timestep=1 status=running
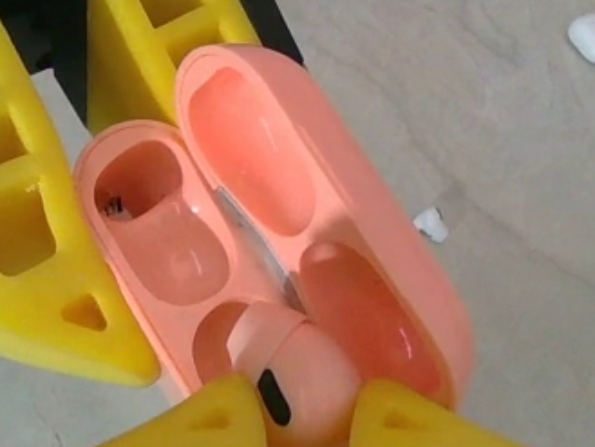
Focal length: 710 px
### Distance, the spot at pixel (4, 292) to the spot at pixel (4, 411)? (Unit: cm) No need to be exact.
30 centimeters

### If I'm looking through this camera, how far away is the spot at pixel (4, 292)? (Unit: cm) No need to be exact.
10 centimeters

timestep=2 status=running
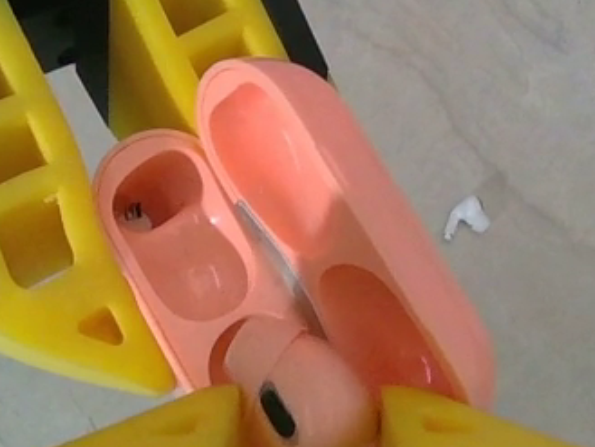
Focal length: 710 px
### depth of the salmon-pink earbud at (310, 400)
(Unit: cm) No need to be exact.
8 centimeters

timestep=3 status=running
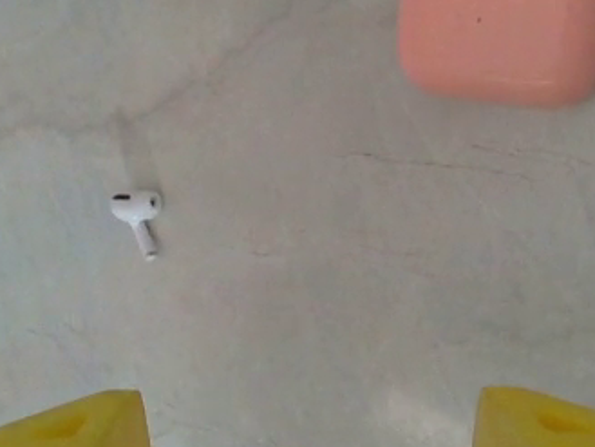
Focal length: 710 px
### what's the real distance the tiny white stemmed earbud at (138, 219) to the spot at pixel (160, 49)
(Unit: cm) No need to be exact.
8 centimeters

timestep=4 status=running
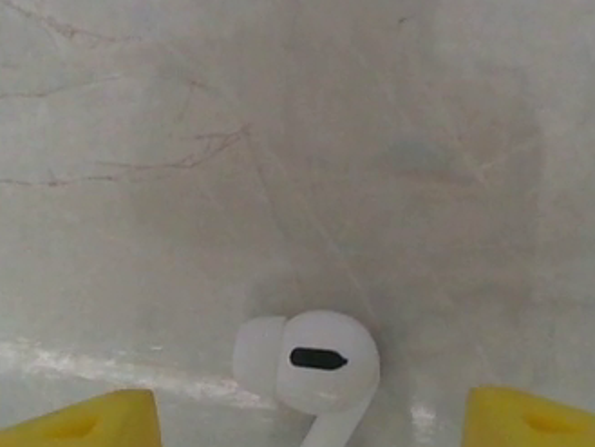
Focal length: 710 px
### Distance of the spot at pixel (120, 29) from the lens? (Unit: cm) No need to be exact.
10 centimeters

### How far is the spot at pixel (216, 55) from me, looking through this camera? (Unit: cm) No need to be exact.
10 centimeters

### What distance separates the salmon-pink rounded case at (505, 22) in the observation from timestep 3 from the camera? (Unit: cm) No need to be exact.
18 centimeters

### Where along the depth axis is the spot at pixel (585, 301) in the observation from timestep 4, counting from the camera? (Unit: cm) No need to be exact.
11 centimeters

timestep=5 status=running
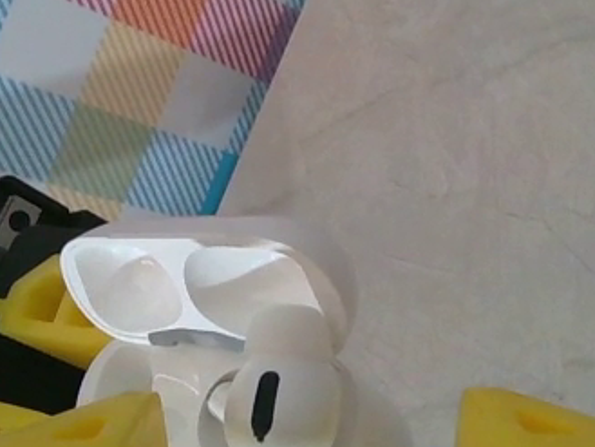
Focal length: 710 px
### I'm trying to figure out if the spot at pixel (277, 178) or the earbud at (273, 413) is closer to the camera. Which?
the earbud at (273, 413)

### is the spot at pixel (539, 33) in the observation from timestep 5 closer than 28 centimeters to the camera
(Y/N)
N

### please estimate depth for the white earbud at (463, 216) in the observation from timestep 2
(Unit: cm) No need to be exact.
44 centimeters

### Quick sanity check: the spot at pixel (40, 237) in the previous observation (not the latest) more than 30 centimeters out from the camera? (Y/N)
N

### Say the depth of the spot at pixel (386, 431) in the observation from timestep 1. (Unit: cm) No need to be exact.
8 centimeters

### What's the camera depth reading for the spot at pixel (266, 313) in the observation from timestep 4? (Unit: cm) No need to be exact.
12 centimeters

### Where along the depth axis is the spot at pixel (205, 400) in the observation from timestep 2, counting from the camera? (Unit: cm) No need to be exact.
9 centimeters

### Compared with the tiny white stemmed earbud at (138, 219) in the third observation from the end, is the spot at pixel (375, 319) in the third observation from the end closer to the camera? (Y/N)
Y

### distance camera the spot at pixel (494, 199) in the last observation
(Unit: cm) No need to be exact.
46 centimeters

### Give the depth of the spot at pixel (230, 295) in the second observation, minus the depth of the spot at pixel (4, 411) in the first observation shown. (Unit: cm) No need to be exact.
-26 centimeters

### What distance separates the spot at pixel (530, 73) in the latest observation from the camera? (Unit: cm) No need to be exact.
46 centimeters

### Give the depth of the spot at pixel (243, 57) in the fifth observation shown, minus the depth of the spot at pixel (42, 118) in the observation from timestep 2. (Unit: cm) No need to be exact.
66 centimeters

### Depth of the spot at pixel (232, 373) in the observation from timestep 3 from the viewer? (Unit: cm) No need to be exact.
31 centimeters

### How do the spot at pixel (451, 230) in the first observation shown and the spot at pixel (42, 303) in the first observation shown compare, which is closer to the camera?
the spot at pixel (42, 303) in the first observation shown

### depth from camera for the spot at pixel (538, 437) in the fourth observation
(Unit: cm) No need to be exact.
8 centimeters

